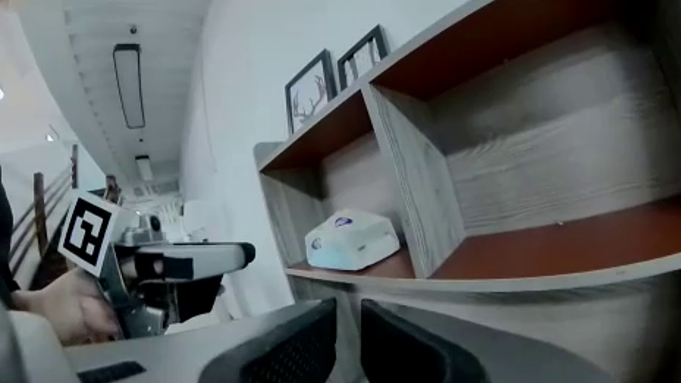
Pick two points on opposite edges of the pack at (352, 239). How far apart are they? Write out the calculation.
Real span ~ 8.7 cm
Edge pixels: (352, 209), (352, 270)
Span in pixels = 270 - 209 = 61 px
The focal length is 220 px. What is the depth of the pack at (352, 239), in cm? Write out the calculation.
Distance from the camera = focal length * real span / span in pixels = 220 * 8.7 / 61 = 31.4 cm
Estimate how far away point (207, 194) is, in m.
1.569
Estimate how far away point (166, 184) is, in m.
3.648
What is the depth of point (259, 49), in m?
0.641
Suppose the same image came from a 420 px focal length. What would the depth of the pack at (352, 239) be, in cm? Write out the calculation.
Distance from the camera = focal length * real span / span in pixels = 420 * 8.7 / 61 = 59.9 cm
